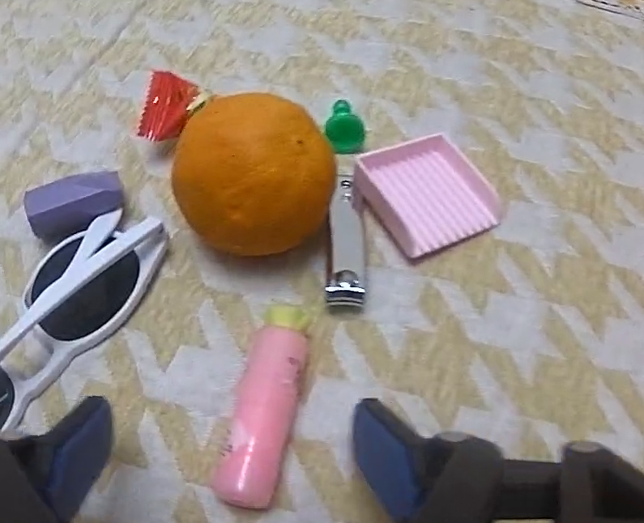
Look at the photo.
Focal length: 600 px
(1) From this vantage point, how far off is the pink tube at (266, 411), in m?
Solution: 0.164 m.
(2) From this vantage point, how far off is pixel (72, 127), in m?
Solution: 0.248 m.
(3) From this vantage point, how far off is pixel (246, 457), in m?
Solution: 0.157 m.
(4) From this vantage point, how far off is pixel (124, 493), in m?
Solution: 0.162 m.
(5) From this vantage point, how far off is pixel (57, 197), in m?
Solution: 0.204 m.
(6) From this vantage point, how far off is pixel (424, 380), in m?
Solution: 0.184 m.
